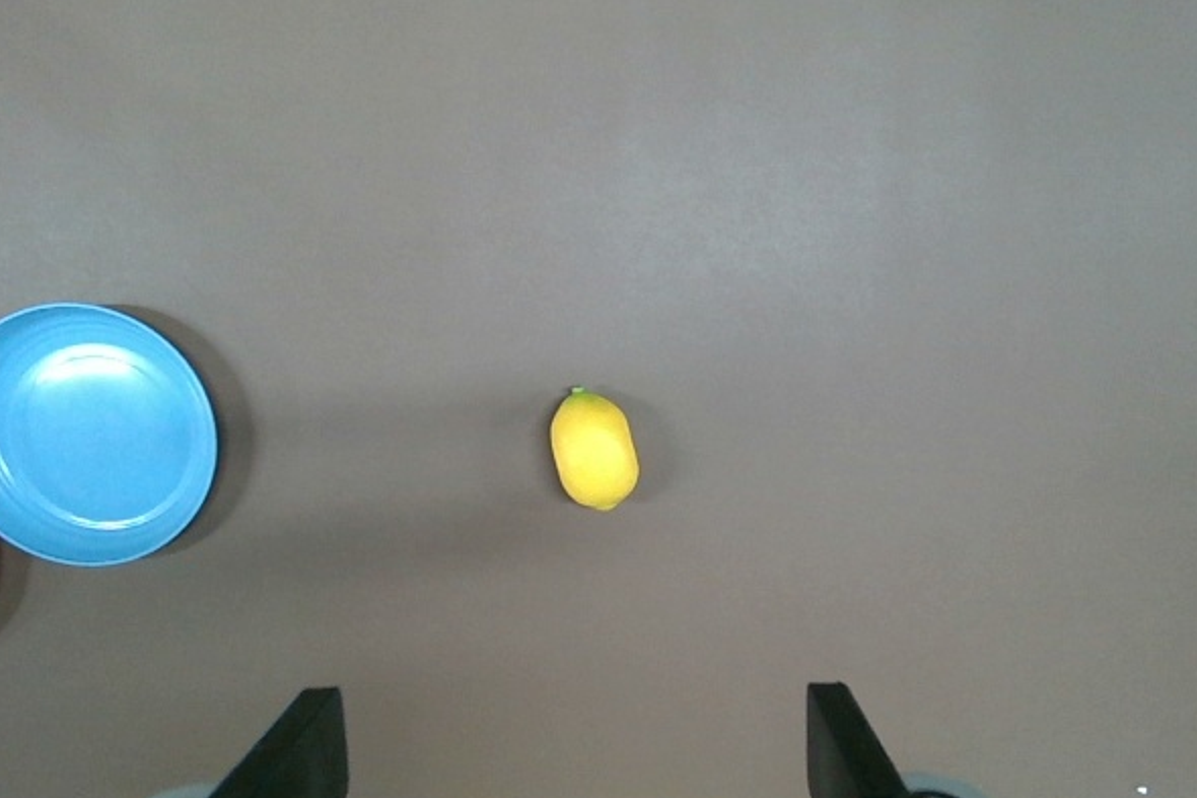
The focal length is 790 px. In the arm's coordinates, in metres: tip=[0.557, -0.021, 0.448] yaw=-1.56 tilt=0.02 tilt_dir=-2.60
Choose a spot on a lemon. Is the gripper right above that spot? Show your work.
Lemon: at (595, 455)
Where the gripper would land: (604, 419)
Gap right in the picture ≈ -0.006 m
Gap up in the picture ≈ -0.025 m
Picture right, in the arm's axes = (cos(yaw), sin(yaw)) = (cos(-1.56), sin(-1.56)) = (0.011, -1.000)
Picture up, in the arm's axes = (-sin(yaw), cos(yaw)) = (1.000, 0.011)
Move = gap right * picture right + gap up * picture up = -0.006 * (0.011, -1.000) + (-0.025) * (1.000, 0.011) = (-0.025, 0.006) m
Target = tip + move = (0.557, -0.021) + (-0.025, 0.006) = (0.532, -0.015) m
Distance to move = sqrt((-0.025)^2 + 0.006^2) = 0.026 m
Lined up (within 0.02 m)? 0.026 >= 0.02, so no
